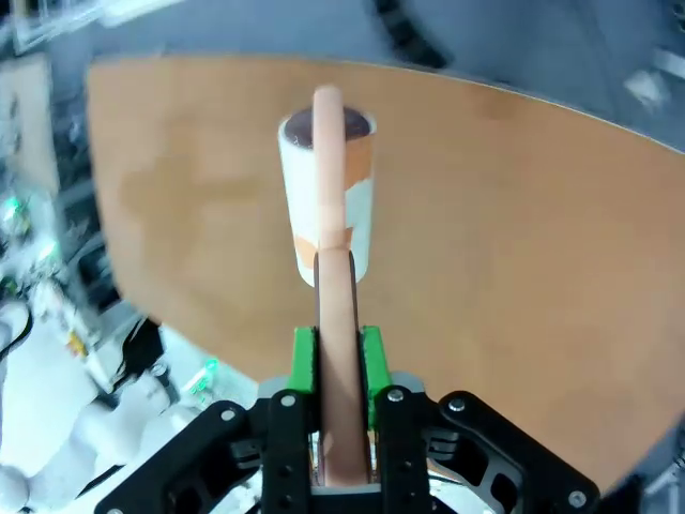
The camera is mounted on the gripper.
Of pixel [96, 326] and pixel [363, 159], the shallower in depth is pixel [363, 159].
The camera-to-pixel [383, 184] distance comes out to 16.6 inches.
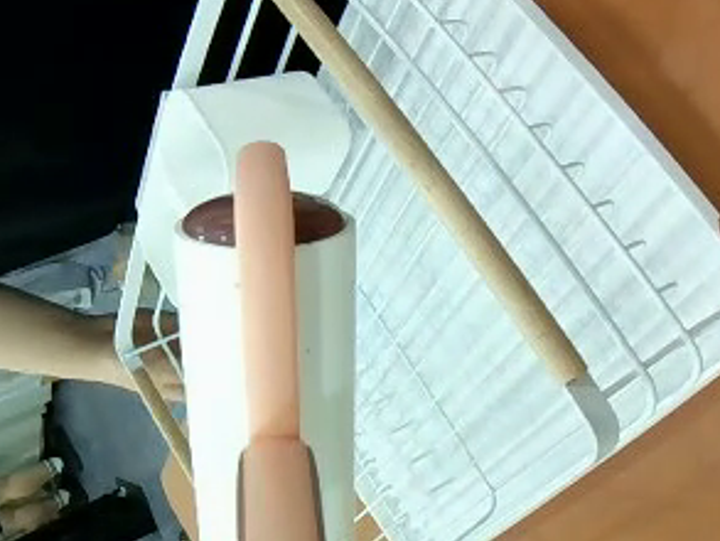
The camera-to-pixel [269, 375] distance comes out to 6.8 inches.
